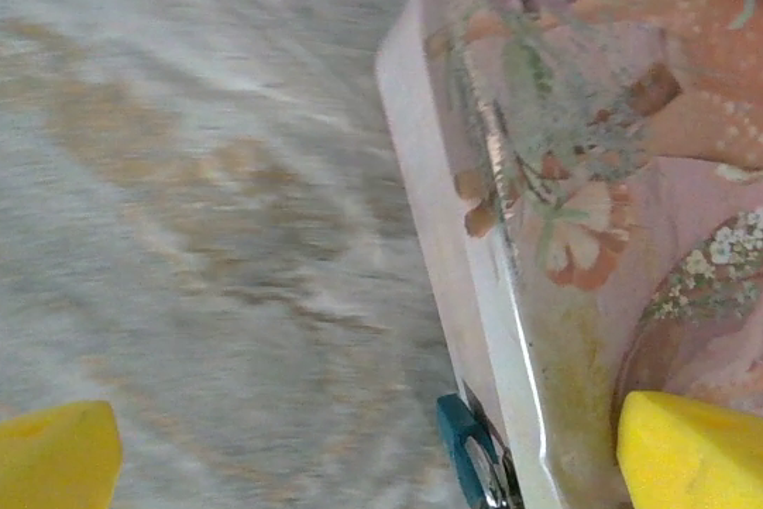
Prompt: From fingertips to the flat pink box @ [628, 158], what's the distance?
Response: 65 mm.

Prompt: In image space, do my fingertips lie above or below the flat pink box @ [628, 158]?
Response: Below.

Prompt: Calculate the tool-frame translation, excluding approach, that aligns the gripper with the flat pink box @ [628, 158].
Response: 47 mm right / 39 mm up.

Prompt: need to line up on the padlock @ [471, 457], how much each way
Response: 25 mm right / 35 mm down.

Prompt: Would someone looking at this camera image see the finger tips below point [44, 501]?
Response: No.

